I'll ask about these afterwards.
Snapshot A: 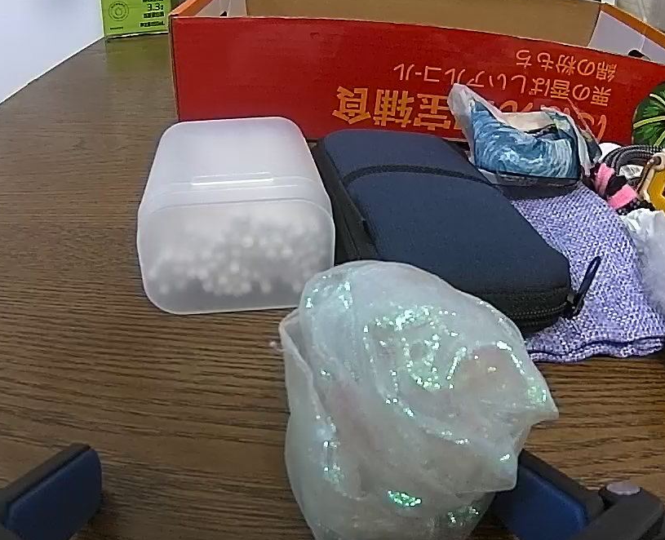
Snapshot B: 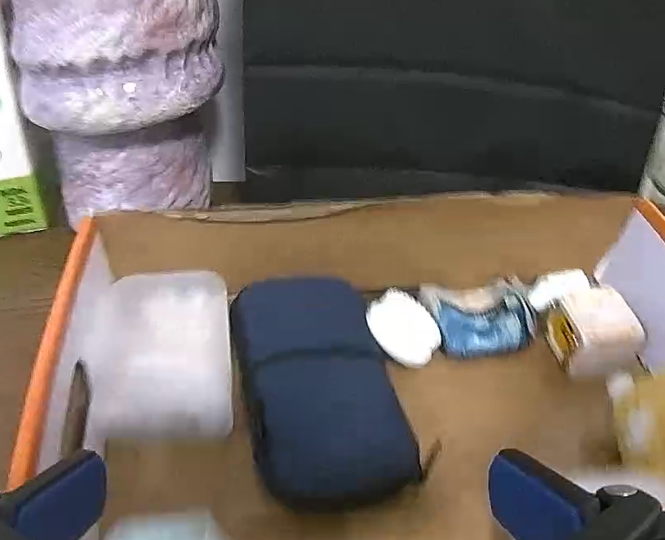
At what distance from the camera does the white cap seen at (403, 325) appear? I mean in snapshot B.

12.3 inches

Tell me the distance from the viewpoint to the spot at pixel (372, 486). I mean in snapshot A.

4.2 inches

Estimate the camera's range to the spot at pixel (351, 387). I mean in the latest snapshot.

10.7 inches

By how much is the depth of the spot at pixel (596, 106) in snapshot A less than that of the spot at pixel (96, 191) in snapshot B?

3.1 inches

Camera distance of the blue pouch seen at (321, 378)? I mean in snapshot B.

10.7 inches

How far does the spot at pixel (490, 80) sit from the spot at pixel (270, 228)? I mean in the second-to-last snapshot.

6.3 inches

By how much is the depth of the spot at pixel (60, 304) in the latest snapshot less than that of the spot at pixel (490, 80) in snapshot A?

1.5 inches

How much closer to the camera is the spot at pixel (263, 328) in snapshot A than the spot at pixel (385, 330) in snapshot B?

4.2 inches

